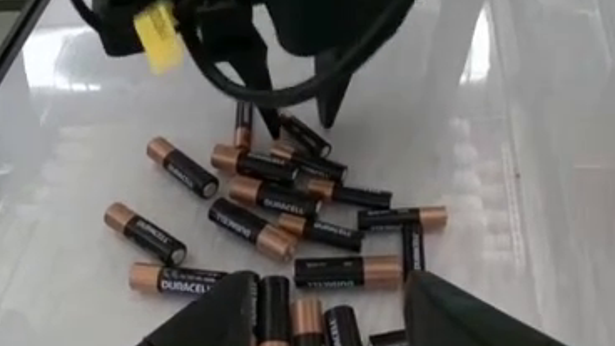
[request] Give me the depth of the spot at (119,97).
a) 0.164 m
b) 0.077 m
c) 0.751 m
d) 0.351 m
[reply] d) 0.351 m
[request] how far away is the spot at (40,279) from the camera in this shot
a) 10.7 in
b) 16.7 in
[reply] a) 10.7 in
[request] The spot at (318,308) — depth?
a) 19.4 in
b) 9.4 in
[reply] b) 9.4 in
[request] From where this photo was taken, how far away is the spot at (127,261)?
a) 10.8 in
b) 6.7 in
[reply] a) 10.8 in
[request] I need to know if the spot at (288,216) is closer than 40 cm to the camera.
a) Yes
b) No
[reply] a) Yes
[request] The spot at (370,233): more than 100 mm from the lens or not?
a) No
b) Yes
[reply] b) Yes
